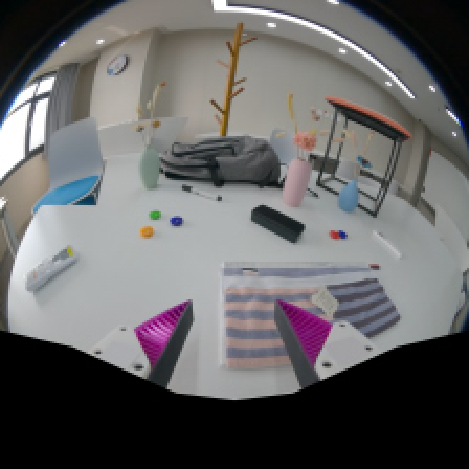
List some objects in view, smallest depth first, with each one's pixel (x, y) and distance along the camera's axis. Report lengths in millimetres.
1. striped zipper pouch: [250, 292], 267 mm
2. small colored magnet: [176, 220], 400 mm
3. black rectangular case: [264, 216], 425 mm
4. pink vase: [300, 170], 500 mm
5. green vase: [149, 164], 501 mm
6. blue vase: [348, 197], 587 mm
7. gray backpack: [235, 158], 598 mm
8. wooden coat rack: [222, 122], 1015 mm

